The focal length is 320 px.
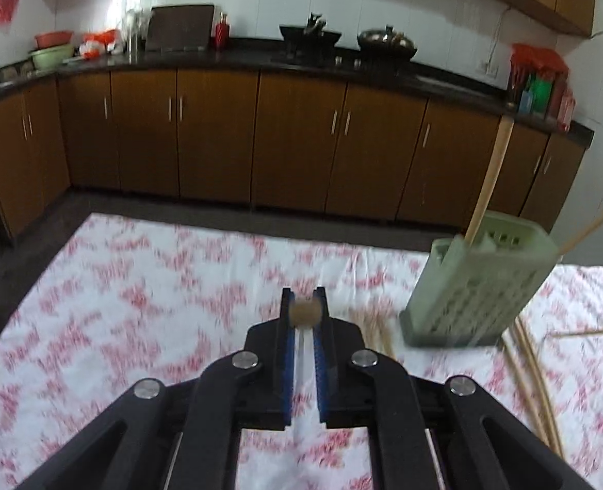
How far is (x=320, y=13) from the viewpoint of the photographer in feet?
4.804

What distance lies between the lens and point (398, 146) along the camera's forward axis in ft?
4.562

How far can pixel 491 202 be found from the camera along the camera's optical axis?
1.542 metres

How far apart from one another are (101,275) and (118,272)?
23 mm

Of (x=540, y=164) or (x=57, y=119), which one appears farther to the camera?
(x=540, y=164)

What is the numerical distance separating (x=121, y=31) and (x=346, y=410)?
2.203m

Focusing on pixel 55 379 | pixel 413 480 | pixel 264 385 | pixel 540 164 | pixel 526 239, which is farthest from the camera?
pixel 540 164

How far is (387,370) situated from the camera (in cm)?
7.4

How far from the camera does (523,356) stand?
31.2 cm

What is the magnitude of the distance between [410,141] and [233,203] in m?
0.959

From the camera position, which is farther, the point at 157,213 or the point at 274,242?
the point at 157,213

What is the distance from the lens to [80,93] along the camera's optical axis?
3.932ft

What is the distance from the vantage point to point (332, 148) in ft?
4.623

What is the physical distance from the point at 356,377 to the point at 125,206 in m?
1.777

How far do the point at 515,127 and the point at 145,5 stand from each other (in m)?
2.290

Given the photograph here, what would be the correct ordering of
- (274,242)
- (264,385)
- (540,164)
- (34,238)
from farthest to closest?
(540,164), (34,238), (274,242), (264,385)

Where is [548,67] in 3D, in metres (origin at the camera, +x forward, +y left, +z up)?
(1.295, -1.567, 1.077)

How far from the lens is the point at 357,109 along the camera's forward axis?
4.243 ft

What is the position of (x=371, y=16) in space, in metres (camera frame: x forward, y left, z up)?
(1.459, -0.408, 1.319)

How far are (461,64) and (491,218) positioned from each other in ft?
6.219

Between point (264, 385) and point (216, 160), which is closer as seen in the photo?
point (264, 385)

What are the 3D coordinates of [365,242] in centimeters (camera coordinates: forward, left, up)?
(155.7, -32.0, 1.2)

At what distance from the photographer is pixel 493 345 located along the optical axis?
325 mm
